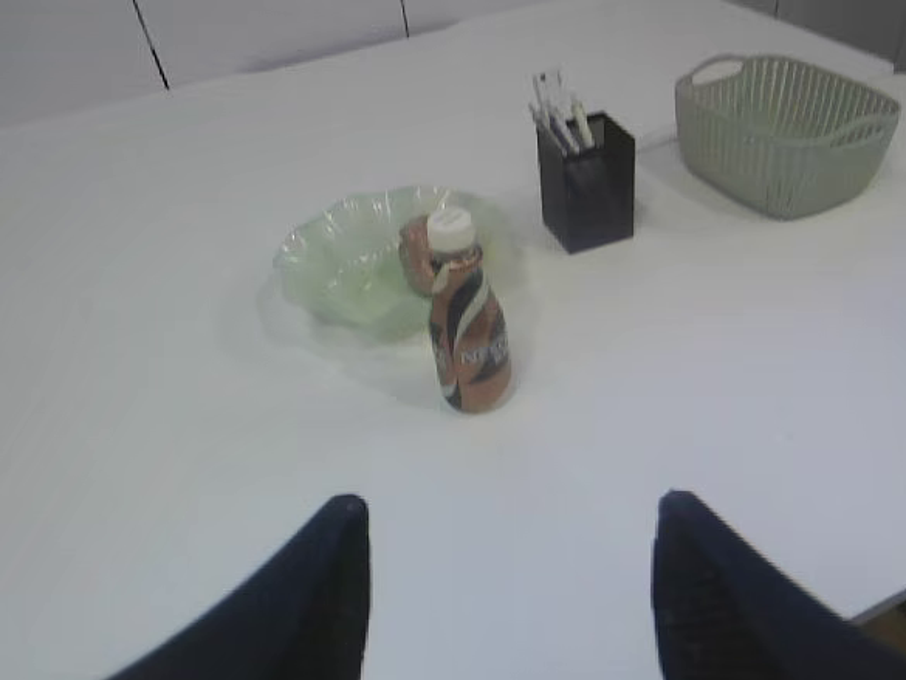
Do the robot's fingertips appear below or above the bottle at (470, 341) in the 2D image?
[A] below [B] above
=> [A] below
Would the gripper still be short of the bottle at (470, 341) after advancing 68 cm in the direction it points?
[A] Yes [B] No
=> [B] No
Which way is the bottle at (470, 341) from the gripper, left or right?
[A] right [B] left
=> [B] left
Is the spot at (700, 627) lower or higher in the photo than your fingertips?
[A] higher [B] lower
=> [B] lower
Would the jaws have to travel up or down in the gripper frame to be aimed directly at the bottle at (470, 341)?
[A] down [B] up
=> [A] down
